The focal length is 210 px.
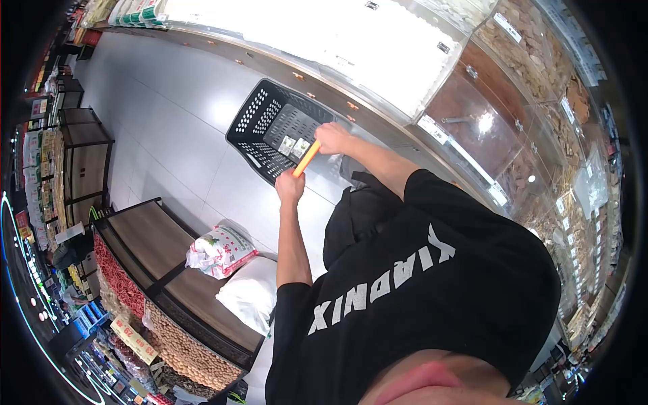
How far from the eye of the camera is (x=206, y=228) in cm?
171.4

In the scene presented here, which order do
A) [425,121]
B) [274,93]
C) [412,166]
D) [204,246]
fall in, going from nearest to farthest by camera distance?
[412,166] < [425,121] < [274,93] < [204,246]

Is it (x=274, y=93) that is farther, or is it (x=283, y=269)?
(x=274, y=93)

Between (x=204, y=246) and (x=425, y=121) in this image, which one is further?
(x=204, y=246)

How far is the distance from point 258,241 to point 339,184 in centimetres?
79.9

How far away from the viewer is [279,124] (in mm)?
1346

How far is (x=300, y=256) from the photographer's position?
47.7 cm

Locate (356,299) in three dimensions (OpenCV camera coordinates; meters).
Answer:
(0.052, 0.138, 0.270)

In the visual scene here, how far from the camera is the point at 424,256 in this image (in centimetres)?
25.8

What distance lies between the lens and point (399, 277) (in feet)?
0.82

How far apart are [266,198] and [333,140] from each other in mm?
1123

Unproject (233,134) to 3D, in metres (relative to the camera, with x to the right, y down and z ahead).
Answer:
(-0.452, -0.352, 0.975)

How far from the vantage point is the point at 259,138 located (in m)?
1.28

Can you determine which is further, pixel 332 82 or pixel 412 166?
pixel 332 82

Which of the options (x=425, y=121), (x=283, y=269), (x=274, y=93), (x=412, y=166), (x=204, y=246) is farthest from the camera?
(x=204, y=246)

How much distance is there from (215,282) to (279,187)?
119.3 centimetres

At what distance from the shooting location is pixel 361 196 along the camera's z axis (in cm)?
55.2

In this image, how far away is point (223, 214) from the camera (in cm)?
165.3

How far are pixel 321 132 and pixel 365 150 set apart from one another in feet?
0.51

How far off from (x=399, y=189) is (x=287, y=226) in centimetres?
29.2

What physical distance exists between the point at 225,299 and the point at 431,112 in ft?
5.05

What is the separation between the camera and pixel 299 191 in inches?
23.02

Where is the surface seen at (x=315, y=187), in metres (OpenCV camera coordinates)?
(-0.034, -0.104, 1.426)
